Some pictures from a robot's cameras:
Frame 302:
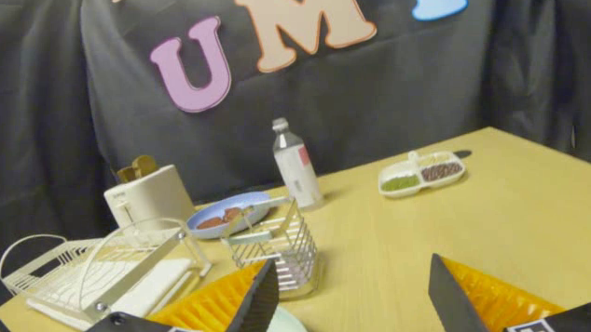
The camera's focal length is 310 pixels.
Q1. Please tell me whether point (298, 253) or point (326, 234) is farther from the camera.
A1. Point (326, 234)

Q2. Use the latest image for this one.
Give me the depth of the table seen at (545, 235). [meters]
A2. Roughly 0.233 metres

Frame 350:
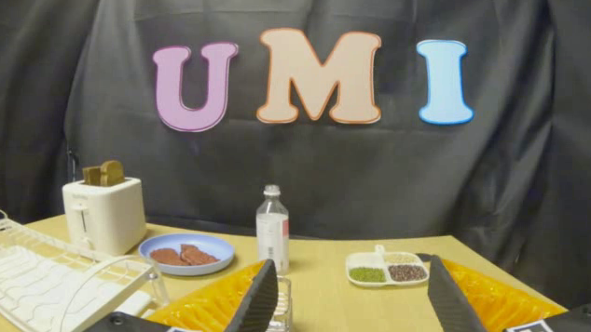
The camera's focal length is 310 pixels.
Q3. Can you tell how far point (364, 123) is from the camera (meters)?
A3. Roughly 0.854 metres

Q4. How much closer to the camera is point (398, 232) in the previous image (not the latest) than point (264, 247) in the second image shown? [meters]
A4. 0.165 metres

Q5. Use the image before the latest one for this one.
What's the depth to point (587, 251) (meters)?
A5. Roughly 0.175 metres

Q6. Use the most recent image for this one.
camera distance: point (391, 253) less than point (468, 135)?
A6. Yep

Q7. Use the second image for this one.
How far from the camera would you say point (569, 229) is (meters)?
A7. Roughly 0.628 metres

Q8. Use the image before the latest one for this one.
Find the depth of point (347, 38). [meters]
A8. Roughly 0.783 metres

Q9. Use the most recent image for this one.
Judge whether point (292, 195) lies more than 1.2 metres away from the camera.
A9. Nope

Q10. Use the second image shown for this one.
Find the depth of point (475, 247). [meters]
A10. Roughly 0.765 metres

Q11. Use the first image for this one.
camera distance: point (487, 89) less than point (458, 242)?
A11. Nope

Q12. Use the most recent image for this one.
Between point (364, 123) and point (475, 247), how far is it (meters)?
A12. Roughly 0.544 metres

